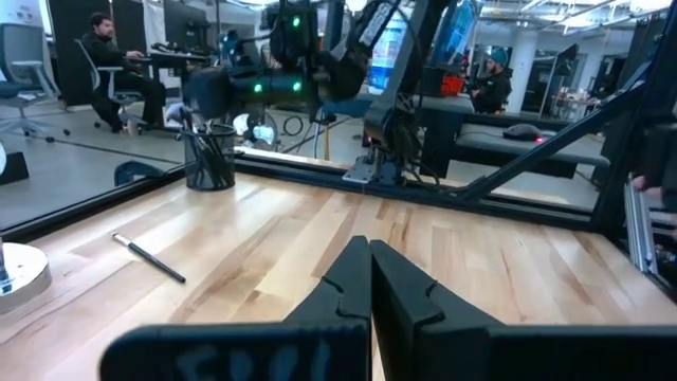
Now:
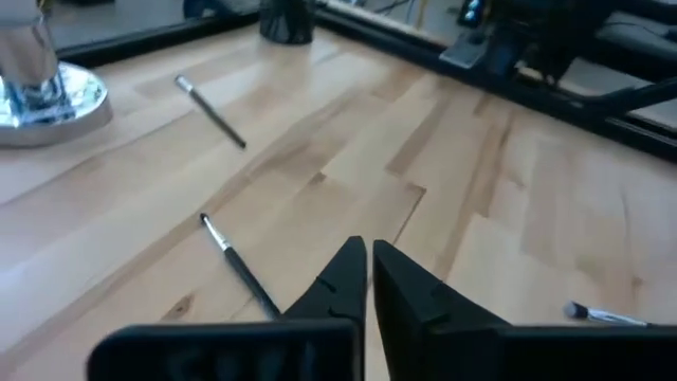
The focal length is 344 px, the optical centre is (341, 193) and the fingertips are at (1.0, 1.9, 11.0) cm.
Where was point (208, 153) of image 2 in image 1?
[151, 294]
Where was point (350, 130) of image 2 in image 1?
[277, 250]
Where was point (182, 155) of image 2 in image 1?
[125, 300]
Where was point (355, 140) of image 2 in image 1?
[283, 257]
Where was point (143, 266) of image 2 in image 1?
out of view
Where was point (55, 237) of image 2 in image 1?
out of view
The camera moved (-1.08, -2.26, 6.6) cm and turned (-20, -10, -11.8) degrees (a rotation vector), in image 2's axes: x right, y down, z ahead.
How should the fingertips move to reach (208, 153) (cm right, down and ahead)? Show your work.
In image 1: (151, 294)
Lens distortion: small, but the point shifts too little to triangulate reliably
Estimated depth ~ 30.0 cm
Right of the camera = (x - centre x) * depth / focal length = (208 - 341) * 30.0 / 344 = -11.6 cm
Down from the camera = (y - centre y) * depth / focal length = (153 - 193) * 30.0 / 344 = -3.5 cm
Offset = (right, down, depth) - fingertips = (-11.6, -3.5, 30.0) - (1.0, 1.9, 11.0) = (-12.6, -5.4, 19.0) cm
Between the fingers? no
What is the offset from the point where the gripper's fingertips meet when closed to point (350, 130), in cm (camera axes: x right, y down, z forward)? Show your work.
In image 1: (277, 250)
Lens distortion: small
Corrected for the turn = (277, 250) rotated by (20, 10, 11.8) degrees = (340, 121)
Shift in x = 340 - 350 = -10 px
Pixels from centre = 340 - 341 = -1 px
Depth = (focal length * move right - pixels from centre * move ahead) / shift = (344 * (-1.08) - (-1) * 6.6) / (-10) = (-371.52 - (-6.6)) / (-10) = -364.92 / (-10) = 36.5 cm
Right of the camera = (x - centre x) * depth / focal length = (350 - 341) * 36.5 / 344 = 1.0 cm
Down from the camera = (y - centre y) * depth / focal length = (130 - 193) * 36.5 / 344 = -6.7 cm
Offset = (right, down, depth) - fingertips = (1.0, -6.7, 36.5) - (1.0, 1.9, 11.0) = (0.0, -8.6, 25.5) cm
Between the fingers? no
